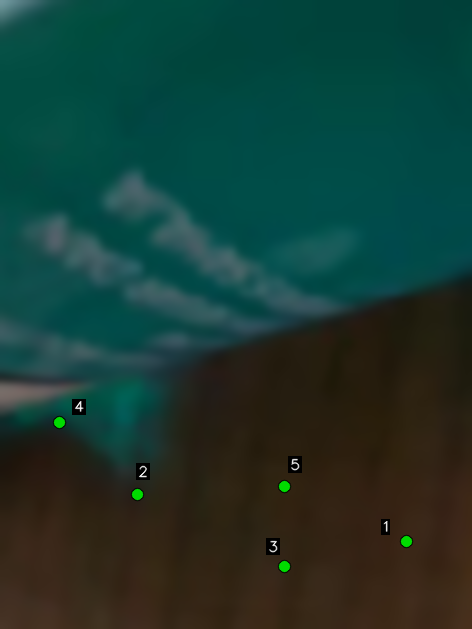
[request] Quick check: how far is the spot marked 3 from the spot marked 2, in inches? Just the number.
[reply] 0.7
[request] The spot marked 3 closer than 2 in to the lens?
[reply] no
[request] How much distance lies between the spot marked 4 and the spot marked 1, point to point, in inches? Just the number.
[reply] 1.5
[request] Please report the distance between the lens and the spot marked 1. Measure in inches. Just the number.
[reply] 3.2
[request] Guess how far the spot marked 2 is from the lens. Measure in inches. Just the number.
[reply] 3.5
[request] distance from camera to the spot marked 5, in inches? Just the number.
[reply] 3.3
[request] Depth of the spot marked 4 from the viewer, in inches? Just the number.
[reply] 3.7
